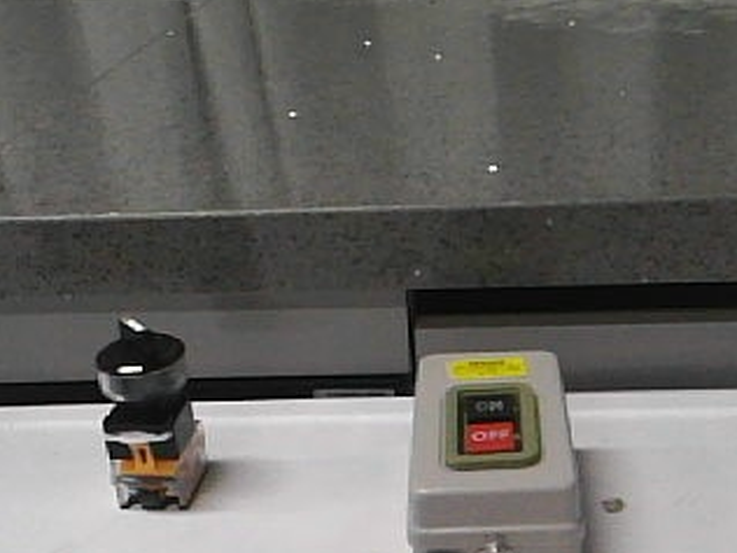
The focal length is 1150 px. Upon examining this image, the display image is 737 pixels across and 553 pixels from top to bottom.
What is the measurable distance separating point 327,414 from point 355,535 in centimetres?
9.7

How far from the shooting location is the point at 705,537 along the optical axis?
1.369 feet

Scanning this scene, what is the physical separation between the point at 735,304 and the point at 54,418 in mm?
316

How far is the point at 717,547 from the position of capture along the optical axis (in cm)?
41.1

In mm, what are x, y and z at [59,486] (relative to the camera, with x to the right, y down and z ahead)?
(-130, 88, 484)

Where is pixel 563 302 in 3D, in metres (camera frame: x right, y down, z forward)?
(0.089, 0.012, 0.520)

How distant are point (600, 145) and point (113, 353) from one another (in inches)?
9.98

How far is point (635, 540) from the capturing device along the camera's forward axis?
419mm

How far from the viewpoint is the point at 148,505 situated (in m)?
0.460

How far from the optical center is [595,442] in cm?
48.3

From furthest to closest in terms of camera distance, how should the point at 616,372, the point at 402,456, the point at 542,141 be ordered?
the point at 542,141, the point at 616,372, the point at 402,456

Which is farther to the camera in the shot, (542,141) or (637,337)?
(542,141)

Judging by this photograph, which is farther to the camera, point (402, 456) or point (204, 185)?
point (204, 185)

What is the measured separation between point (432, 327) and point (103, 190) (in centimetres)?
16.6

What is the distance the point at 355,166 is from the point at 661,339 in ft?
0.540

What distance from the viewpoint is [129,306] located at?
528mm

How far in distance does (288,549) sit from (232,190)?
0.579ft

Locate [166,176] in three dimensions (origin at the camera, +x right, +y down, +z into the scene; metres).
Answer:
(-0.096, -0.048, 0.556)

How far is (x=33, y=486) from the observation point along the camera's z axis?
486 mm

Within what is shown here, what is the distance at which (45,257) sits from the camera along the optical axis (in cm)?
51.4

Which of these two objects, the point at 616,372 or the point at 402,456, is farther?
the point at 616,372

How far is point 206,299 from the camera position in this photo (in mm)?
527

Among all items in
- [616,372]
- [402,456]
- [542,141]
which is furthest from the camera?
[542,141]
